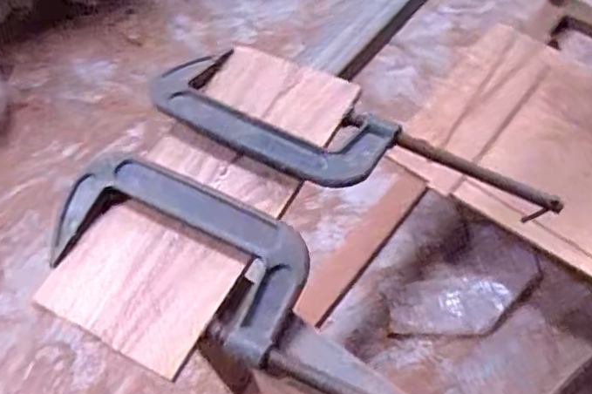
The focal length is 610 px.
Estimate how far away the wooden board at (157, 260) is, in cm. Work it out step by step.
Edge pixels: (284, 58), (100, 338)
Real span: about 31.6 cm
Span in the image = sqrt((284 - 100)^2 + (338 - 58)^2) = 335 px
Distance = focal length * real span / span in the image = 610 * 31.6 / 335 = 57.5 cm
